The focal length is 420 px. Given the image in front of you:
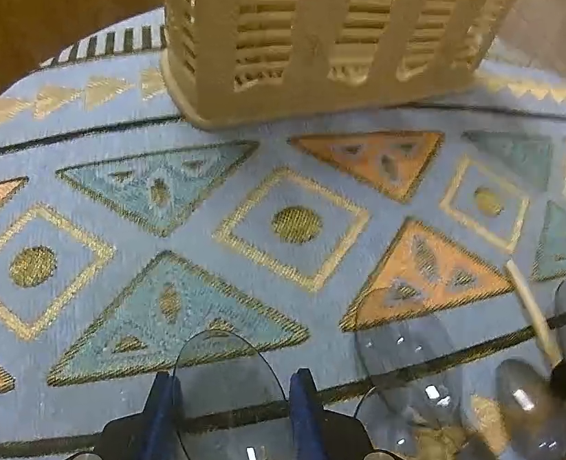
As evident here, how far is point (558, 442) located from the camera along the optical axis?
13.2 cm

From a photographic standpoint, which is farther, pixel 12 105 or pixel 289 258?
pixel 12 105

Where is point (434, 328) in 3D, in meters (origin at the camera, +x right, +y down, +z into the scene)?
(0.058, 0.036, 0.151)

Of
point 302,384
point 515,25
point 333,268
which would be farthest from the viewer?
point 515,25

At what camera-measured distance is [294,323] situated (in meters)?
0.143

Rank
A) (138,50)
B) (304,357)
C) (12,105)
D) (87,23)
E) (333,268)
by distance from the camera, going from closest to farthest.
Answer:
(304,357) → (333,268) → (12,105) → (138,50) → (87,23)

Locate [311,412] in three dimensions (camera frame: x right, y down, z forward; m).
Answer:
(0.008, 0.044, 0.096)

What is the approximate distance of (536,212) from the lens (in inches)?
7.79

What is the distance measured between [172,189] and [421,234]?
104 millimetres

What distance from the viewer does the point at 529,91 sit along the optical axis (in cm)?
26.9

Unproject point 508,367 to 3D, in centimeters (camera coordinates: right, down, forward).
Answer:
(9.3, 5.2, 14.7)

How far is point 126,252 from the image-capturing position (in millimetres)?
146

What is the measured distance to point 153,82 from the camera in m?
0.198

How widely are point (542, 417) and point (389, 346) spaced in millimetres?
77

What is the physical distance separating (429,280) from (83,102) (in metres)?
0.177

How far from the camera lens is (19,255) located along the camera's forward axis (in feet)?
0.452

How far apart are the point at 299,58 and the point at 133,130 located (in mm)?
79

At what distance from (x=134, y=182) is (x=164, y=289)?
0.050 m

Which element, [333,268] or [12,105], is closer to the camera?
[333,268]

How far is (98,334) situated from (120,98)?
118mm

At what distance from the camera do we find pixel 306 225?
165 millimetres

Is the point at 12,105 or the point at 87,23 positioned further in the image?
the point at 87,23

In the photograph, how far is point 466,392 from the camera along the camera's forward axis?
13.9 cm
